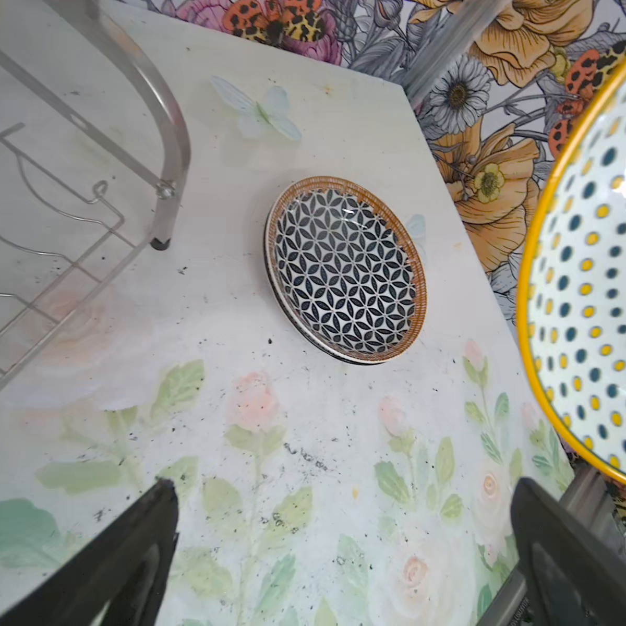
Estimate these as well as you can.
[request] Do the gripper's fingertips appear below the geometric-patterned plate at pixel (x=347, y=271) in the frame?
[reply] yes
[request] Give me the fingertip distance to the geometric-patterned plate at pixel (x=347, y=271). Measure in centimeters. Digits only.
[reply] 32.4
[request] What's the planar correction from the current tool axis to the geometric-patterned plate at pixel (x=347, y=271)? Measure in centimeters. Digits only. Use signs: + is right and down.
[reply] (-0.2, 6.4)
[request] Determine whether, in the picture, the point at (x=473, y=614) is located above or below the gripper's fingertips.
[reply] below
